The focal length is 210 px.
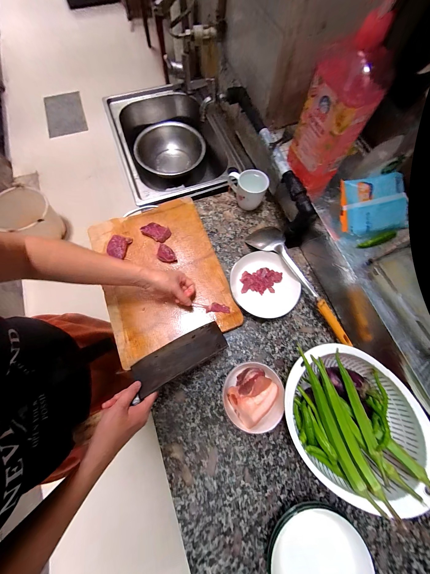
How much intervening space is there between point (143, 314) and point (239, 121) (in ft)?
2.26

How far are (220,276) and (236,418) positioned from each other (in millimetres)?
312

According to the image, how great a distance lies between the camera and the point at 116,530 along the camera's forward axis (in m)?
1.16

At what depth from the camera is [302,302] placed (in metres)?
0.53

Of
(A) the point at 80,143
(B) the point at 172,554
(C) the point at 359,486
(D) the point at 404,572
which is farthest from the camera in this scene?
(A) the point at 80,143

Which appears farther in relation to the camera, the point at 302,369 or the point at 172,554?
the point at 172,554

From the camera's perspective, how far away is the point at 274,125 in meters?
0.53

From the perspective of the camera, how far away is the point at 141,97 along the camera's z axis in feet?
2.46

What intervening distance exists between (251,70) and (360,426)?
109.5 cm

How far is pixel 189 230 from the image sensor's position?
56.3 cm

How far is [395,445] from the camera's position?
357 mm

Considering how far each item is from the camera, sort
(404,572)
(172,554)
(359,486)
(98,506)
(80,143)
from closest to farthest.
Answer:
(359,486) < (404,572) < (172,554) < (98,506) < (80,143)

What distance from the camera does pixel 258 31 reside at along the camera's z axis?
609 mm

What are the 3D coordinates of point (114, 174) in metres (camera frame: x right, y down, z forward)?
(-0.744, -0.834, 1.530)

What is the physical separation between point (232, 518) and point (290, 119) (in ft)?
2.89

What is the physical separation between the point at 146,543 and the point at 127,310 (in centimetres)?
141.6

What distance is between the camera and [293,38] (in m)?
0.38

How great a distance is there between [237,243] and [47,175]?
1678 millimetres

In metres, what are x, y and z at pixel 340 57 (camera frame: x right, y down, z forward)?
(0.195, -0.357, 0.321)

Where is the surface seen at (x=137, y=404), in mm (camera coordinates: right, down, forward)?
(-124, 187, 330)

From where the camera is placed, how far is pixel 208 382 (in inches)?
18.53

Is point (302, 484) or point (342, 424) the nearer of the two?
point (342, 424)

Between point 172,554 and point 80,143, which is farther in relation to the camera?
point 80,143
